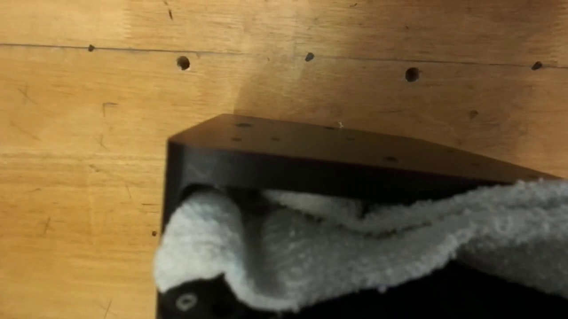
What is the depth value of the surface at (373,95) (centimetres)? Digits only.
22.4
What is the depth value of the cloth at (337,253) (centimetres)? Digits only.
9.5
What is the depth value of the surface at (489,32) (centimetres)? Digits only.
21.0
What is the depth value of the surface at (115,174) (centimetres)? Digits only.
25.4
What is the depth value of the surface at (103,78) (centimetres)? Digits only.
24.1
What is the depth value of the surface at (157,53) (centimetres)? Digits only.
23.4
